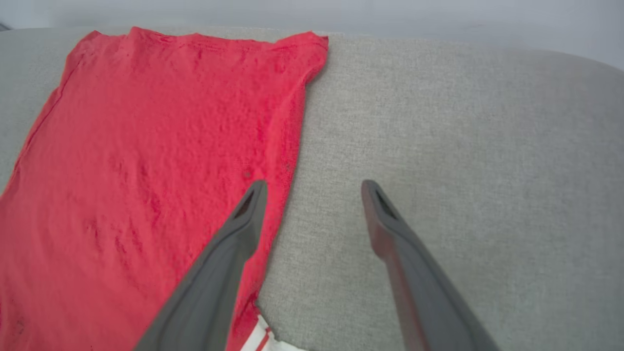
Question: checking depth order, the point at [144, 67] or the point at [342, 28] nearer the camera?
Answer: the point at [144, 67]

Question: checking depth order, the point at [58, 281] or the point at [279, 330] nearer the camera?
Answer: the point at [279, 330]

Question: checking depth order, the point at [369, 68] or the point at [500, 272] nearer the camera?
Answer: the point at [500, 272]

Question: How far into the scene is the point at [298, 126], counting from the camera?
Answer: approximately 22.7 centimeters

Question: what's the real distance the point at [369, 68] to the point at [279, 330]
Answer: approximately 25.6 centimeters

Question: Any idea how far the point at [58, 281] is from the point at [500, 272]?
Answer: approximately 39.8 centimeters

